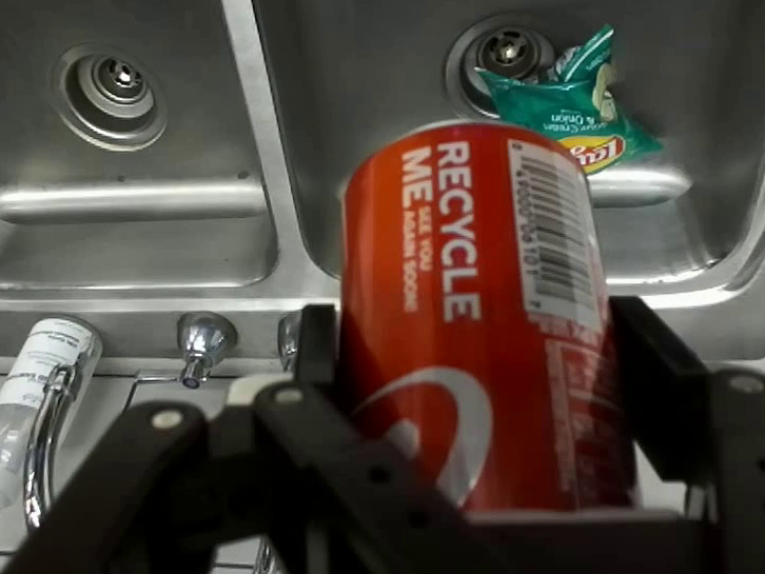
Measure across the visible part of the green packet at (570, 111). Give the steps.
Actual size: about 10.5 cm
Endpoints: (554, 63), (592, 173)
Size in pixels = sqrt((592 - 554)^2 + (173 - 63)^2) = 116 px
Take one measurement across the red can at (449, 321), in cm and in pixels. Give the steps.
Actual size: about 5.1 cm
Endpoints: (342, 331), (607, 308)
Size in pixels = sqrt((607 - 342)^2 + (331 - 308)^2) = 266 px
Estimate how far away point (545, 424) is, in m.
0.127
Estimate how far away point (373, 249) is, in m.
0.154
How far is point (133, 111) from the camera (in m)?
0.774
